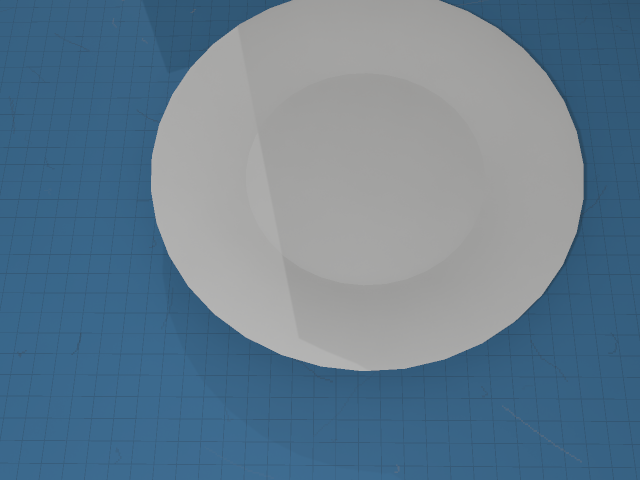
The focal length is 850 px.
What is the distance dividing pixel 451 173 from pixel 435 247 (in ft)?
0.133

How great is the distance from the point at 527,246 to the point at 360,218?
3.10 inches

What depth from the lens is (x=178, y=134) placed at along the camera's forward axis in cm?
41.6

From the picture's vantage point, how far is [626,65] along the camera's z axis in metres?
0.444

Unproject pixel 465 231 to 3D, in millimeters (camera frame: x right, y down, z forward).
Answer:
(69, -4, 404)

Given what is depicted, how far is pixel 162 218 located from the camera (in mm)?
396

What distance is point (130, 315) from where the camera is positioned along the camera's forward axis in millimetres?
395

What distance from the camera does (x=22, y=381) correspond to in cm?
38.4

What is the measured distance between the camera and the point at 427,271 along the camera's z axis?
39.6cm

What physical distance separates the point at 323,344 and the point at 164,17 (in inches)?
8.22

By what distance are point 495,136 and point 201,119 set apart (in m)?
0.146

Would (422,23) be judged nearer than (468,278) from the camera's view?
No

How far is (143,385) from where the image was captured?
382 mm

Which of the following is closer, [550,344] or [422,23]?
[550,344]

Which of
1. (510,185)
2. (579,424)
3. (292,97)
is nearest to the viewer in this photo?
(579,424)

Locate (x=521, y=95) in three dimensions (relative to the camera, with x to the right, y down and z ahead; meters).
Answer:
(0.100, -0.072, 0.423)

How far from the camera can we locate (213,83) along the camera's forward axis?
1.407 feet

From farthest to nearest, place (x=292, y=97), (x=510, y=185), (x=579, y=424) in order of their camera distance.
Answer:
1. (x=292, y=97)
2. (x=510, y=185)
3. (x=579, y=424)

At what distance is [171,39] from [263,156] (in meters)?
0.091

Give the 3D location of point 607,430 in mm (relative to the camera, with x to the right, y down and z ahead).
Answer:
(125, 83, 369)

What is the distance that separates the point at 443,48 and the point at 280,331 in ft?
0.565

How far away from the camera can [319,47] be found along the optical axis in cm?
44.1
